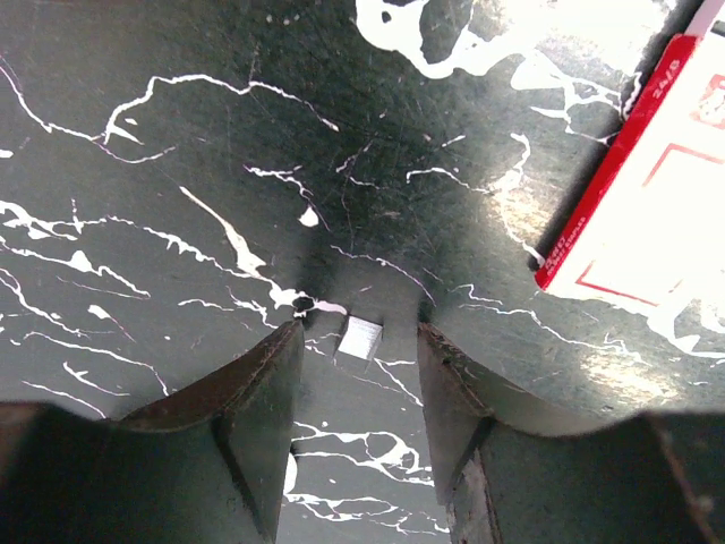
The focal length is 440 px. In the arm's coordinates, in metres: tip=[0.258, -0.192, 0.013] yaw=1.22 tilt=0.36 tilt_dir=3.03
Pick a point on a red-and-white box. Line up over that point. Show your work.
Red-and-white box: pixel (640, 243)
Going straight down, the gripper lands at: (359, 326)
Gap right in the picture ≈ 0.076 m
Gap up in the picture ≈ 0.042 m
Picture right, in the arm's axes = (cos(yaw), sin(yaw)) = (cos(1.22), sin(1.22)) = (0.344, 0.939)
Picture up, in the arm's axes = (-sin(yaw), cos(yaw)) = (-0.939, 0.344)
Move = gap right × picture right + gap up × picture up = 0.076 × (0.344, 0.939) + 0.042 × (-0.939, 0.344) = (-0.013, 0.086) m
Goal = tip + move = (0.258, -0.192) + (-0.013, 0.086) = (0.245, -0.106) m
Length of the move = √((-0.013)² + 0.086²) = 0.087 m
Lined up before the move (within 0.02 m)? 0.087 ≥ 0.02, so no
